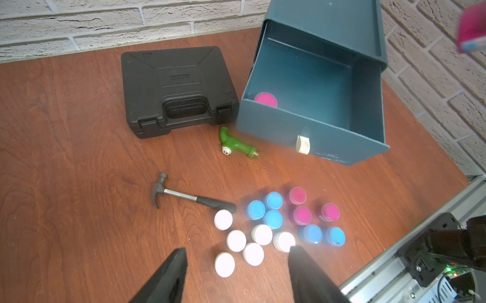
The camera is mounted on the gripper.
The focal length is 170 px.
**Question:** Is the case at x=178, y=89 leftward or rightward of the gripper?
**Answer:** left

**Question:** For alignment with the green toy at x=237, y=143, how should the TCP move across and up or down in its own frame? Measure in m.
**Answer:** 0.005 left / 0.063 down

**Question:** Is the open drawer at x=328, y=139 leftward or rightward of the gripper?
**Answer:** right

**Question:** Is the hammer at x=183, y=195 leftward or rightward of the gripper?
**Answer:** left

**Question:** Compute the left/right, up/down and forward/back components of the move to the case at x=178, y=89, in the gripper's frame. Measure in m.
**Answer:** 0.131 left / 0.043 up / 0.329 forward

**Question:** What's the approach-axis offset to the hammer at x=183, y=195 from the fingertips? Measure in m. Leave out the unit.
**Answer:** 0.212

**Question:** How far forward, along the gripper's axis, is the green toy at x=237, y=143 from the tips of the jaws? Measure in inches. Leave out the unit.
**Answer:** 11.7

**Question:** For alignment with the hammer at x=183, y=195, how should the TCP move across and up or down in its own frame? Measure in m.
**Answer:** 0.112 left / 0.133 down

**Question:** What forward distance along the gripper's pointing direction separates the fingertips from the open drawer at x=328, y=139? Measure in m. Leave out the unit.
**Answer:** 0.132

